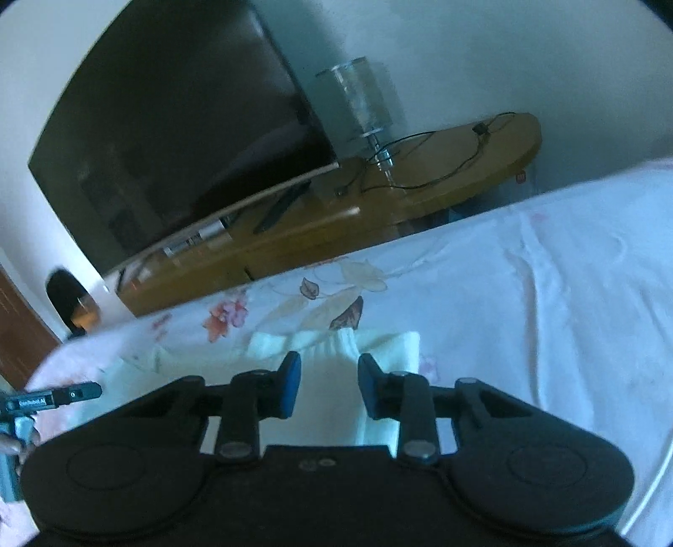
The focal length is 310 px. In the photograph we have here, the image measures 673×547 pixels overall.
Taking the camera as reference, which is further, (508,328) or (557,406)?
(508,328)

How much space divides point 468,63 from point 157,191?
962 mm

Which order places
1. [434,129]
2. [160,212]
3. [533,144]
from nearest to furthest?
[533,144]
[434,129]
[160,212]

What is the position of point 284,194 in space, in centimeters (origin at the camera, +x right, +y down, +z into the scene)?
(-11.9, -24.2, 78.9)

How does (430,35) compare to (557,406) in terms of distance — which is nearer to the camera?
(557,406)

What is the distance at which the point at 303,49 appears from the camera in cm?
68.5

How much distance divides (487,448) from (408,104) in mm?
898

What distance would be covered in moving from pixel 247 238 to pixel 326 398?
0.628 meters

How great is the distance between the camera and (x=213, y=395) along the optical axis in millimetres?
83

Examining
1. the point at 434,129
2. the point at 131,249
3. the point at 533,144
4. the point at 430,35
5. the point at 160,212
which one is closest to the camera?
the point at 533,144

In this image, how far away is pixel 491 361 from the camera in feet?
0.507

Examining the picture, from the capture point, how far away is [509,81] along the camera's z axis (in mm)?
616

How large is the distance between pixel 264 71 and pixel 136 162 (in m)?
0.489

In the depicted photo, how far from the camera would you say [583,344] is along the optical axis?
129 millimetres

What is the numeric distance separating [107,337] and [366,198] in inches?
22.79

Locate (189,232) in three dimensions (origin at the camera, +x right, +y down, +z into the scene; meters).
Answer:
(-0.436, -0.168, 0.896)

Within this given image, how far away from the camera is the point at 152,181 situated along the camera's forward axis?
2.588 ft

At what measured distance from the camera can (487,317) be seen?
0.586ft

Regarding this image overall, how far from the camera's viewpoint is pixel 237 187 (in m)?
0.766

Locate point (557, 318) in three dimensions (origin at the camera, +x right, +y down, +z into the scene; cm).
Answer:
(13.5, 1.9, 15.0)

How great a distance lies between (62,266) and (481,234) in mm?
2507

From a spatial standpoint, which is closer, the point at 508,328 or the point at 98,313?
the point at 508,328

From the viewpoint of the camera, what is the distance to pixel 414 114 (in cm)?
76.0
